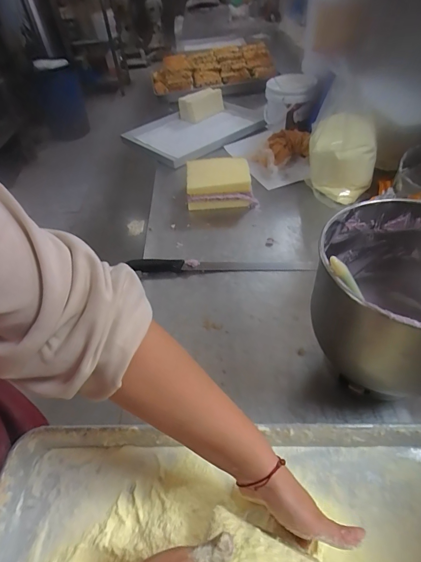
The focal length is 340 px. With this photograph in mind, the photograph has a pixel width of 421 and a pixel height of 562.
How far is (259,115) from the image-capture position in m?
1.01

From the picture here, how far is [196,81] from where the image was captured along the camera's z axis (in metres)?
1.10

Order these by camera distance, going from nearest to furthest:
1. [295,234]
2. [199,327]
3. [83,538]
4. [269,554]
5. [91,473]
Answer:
[269,554] < [83,538] < [91,473] < [199,327] < [295,234]

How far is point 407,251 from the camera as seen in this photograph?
1.619ft

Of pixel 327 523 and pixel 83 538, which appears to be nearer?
pixel 327 523

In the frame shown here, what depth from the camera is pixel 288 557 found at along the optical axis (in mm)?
307

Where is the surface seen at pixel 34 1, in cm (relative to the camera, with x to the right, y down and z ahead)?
(-89.5, -141.9, 172.3)

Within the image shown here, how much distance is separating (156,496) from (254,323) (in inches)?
11.38

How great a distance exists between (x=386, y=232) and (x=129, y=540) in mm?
509

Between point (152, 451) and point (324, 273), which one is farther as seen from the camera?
point (152, 451)

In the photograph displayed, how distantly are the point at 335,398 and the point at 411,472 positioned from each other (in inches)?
4.69

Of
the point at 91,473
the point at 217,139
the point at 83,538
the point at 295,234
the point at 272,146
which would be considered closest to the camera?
the point at 83,538

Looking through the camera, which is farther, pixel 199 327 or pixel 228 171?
pixel 228 171

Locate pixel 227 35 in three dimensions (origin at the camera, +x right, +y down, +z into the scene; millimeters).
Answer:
(74, -1042, 1441)

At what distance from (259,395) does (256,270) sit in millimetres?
251

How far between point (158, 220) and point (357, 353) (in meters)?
0.54

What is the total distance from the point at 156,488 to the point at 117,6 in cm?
252.8

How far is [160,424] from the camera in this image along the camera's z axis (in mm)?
315

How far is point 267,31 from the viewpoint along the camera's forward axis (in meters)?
1.21

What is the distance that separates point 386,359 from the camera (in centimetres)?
36.6

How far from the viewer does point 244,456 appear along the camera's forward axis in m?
0.31

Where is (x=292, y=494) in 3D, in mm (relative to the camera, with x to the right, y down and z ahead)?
(75, 195, 311)

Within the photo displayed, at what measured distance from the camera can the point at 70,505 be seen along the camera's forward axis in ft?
1.36
